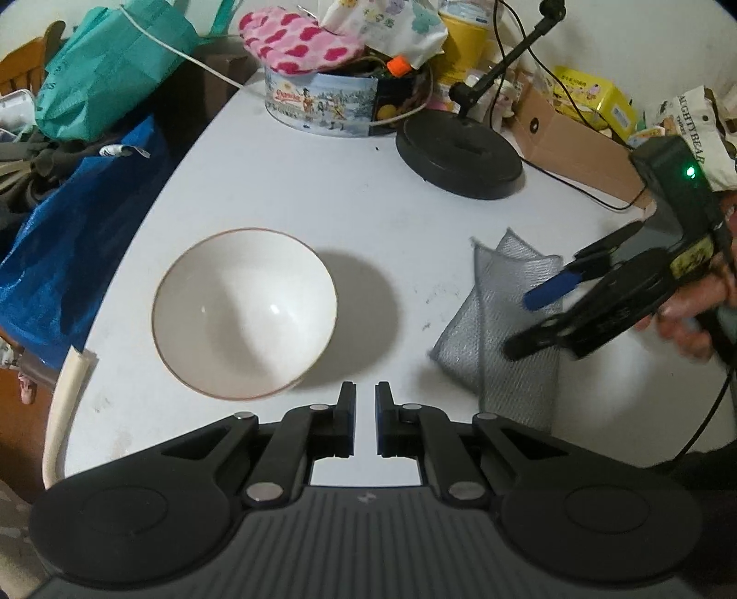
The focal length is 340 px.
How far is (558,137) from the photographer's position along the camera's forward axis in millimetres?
382

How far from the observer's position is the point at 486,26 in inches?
12.89

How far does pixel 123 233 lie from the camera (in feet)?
1.190

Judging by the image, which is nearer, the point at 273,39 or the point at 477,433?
the point at 477,433

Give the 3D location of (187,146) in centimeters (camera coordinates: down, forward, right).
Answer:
(-27.2, 48.5, -30.4)

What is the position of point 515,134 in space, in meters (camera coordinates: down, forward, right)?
(-0.273, 0.461, 0.239)

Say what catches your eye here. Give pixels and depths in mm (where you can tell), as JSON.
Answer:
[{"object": "white table", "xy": [322, 194], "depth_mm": 330}, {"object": "cardboard box", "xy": [566, 134], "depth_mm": 374}, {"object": "printed tin", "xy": [341, 106], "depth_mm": 351}, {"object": "folded grey mesh cloth", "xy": [498, 341]}, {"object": "white bowl", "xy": [243, 311], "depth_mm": 233}]

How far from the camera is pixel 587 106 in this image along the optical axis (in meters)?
0.358

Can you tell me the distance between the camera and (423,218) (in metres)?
0.333

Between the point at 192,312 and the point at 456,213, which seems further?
the point at 456,213

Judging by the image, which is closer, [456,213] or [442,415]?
[442,415]

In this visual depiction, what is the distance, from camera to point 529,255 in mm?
335

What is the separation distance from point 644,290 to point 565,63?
52.8 cm

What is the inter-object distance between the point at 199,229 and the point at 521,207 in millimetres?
357

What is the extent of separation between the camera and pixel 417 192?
1.161 ft

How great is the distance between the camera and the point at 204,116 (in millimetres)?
472

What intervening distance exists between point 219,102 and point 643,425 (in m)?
0.717

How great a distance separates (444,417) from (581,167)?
504 millimetres
